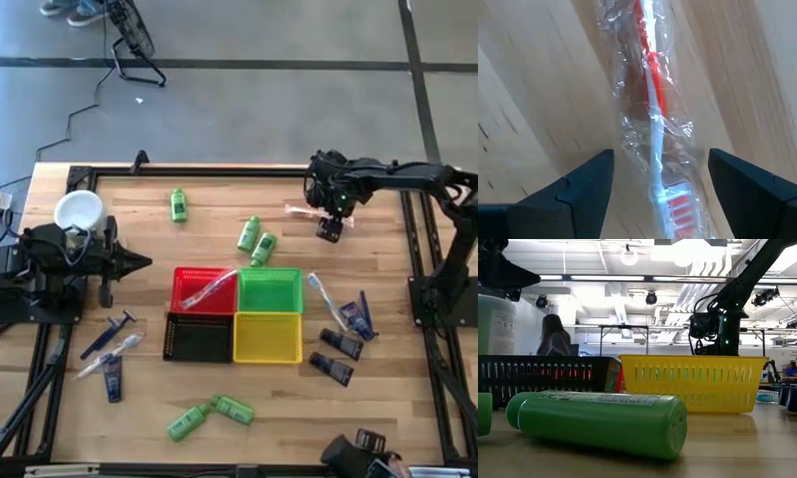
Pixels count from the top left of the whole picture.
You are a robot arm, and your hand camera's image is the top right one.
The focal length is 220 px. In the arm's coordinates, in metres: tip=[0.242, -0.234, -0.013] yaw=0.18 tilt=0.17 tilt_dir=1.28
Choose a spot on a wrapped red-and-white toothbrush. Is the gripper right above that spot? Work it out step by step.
Wrapped red-and-white toothbrush: pixel (653, 126)
Where the gripper would land: (665, 156)
Error right in the image ~ -0.007 m
Error up in the image ~ 0.018 m
Image right, in the arm's axes = (cos(yaw), sin(yaw)) = (cos(0.18), sin(0.18)) = (0.984, 0.179)
Image up, in the arm's axes = (-sin(yaw), cos(yaw)) = (-0.179, 0.984)
Move = error right * image right + error up * image up = -0.007 * (0.984, 0.179) + 0.018 * (-0.179, 0.984) = (-0.010, 0.016) m
New position = tip + move = (0.242, -0.234) + (-0.010, 0.016) = (0.232, -0.218) m
Length of the move = sqrt((-0.010)**2 + 0.016**2) = 0.019 m
Lined up (within 0.02 m)? 0.019 < 0.02, so yes
